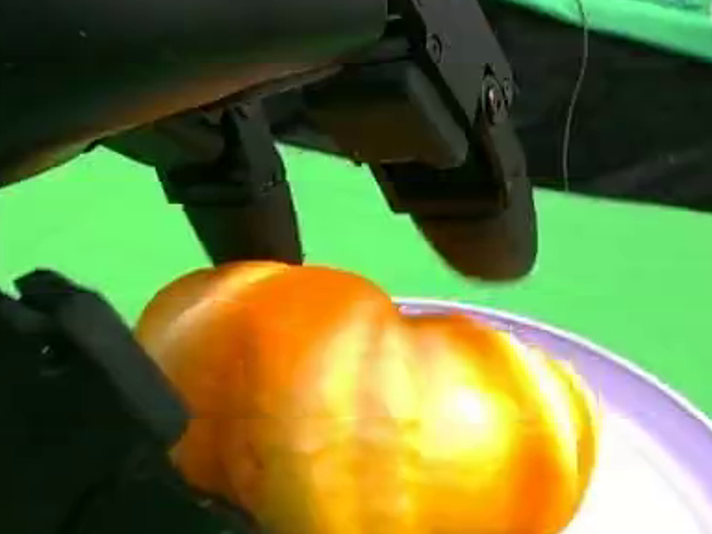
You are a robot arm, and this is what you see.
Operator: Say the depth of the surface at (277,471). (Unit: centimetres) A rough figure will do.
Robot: 11 cm
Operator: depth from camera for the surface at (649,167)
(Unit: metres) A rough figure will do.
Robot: 0.89 m
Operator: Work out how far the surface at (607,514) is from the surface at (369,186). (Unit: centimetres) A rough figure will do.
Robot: 29 cm
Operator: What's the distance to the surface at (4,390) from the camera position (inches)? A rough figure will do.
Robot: 3 in
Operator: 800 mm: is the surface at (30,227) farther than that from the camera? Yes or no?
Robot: no
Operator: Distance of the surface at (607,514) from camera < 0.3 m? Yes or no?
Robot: yes
